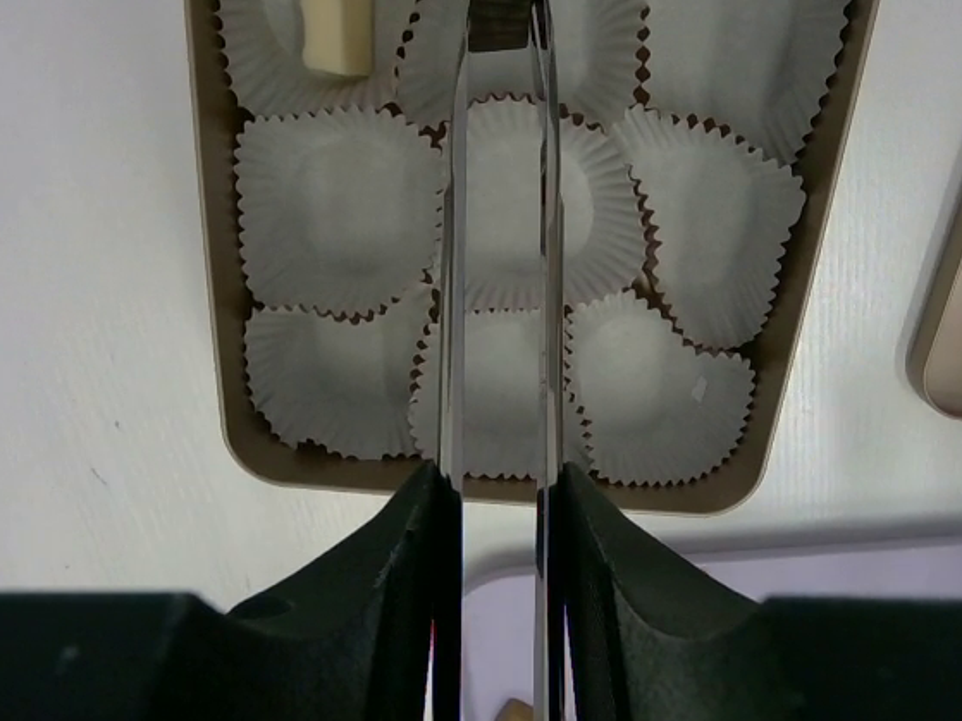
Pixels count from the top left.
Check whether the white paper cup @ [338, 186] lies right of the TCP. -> No.
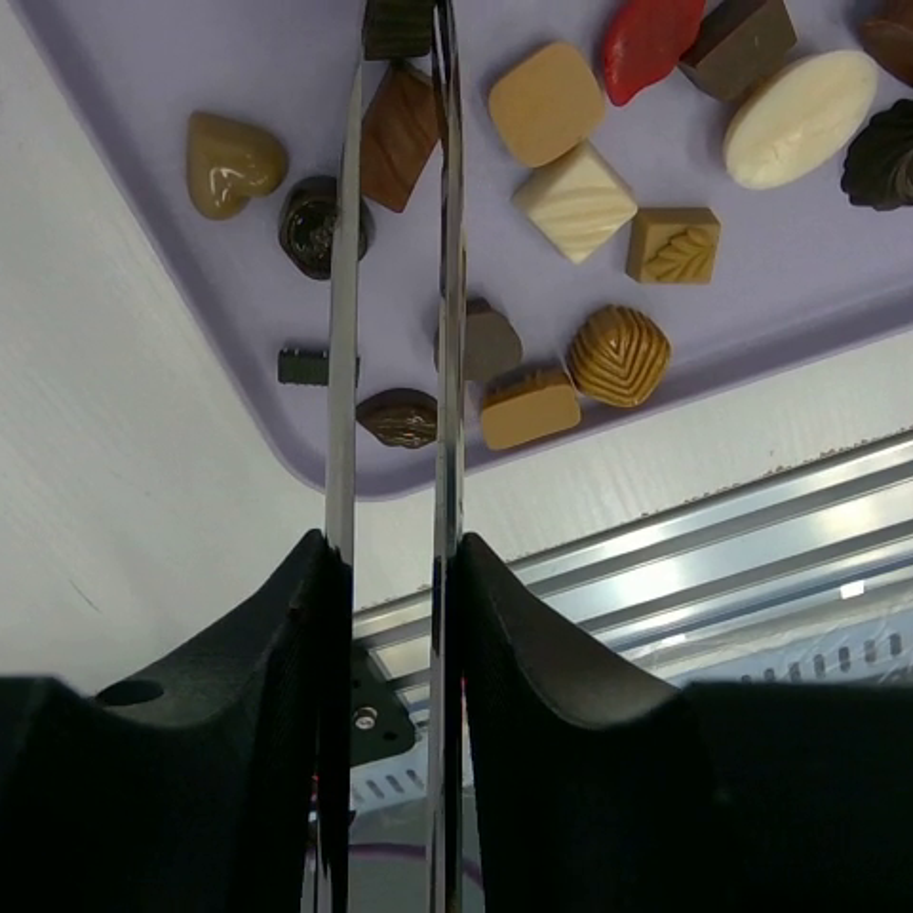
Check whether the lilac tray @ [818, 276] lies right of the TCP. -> Yes.
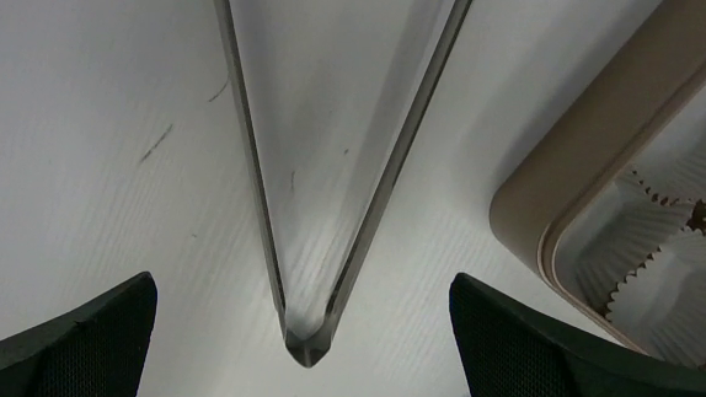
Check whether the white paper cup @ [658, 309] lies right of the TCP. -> Yes.
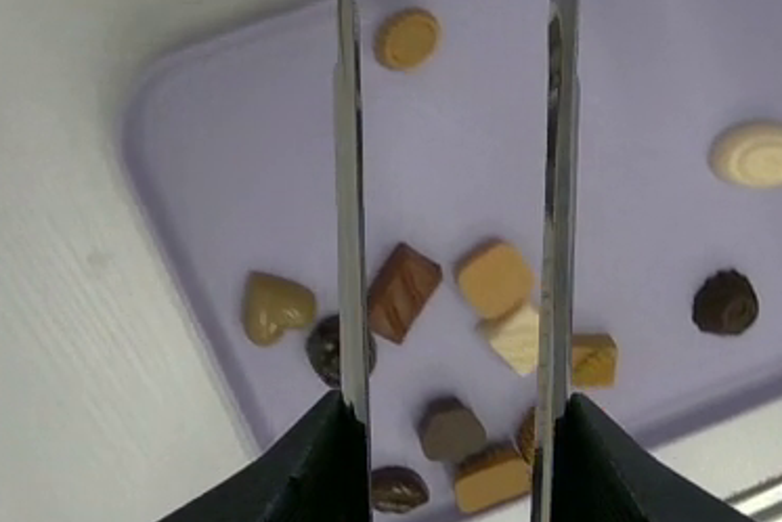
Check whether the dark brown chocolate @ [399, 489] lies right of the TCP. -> No.
